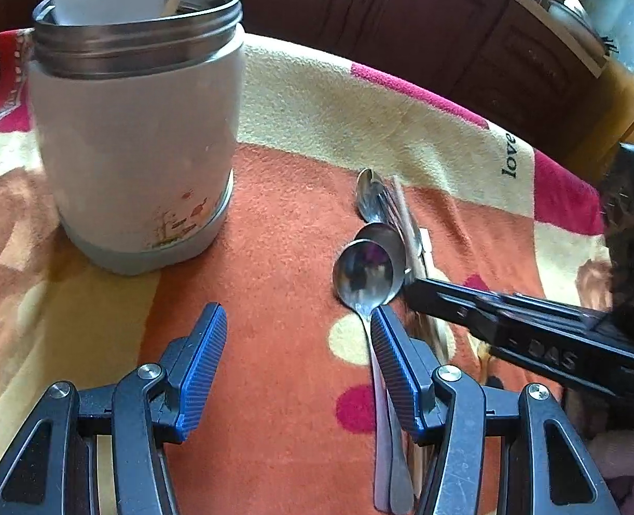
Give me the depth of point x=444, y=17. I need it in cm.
65.9 cm
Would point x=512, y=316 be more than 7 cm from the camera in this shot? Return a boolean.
true
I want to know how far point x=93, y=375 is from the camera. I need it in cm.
11.8 cm
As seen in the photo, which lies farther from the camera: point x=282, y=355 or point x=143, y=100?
point x=282, y=355
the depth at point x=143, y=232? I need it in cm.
12.5 cm
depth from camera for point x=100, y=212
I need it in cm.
10.9 cm
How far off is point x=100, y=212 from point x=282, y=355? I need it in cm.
11.1 cm
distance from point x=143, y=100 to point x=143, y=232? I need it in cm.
6.4 cm
